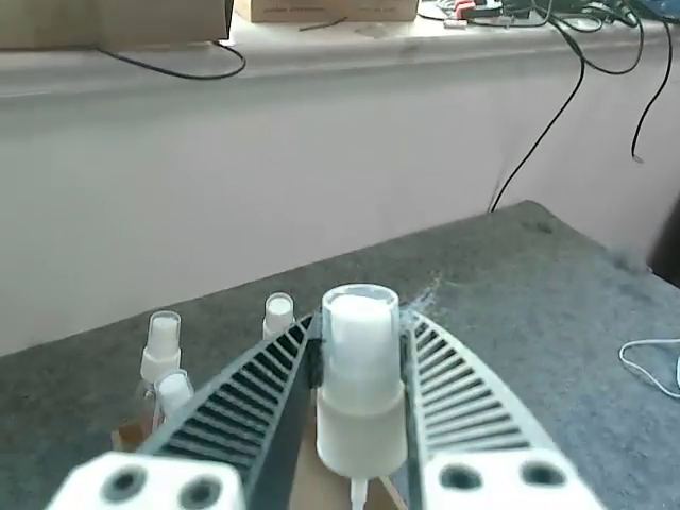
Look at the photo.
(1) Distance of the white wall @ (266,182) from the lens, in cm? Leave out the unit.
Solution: 49.6
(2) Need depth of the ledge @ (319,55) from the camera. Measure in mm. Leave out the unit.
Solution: 432
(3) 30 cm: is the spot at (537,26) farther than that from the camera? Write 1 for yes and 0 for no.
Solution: 1
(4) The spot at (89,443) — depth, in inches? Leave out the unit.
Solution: 15.1
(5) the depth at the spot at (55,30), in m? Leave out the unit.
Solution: 0.309
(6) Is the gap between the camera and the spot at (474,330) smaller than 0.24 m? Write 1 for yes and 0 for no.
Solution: 0
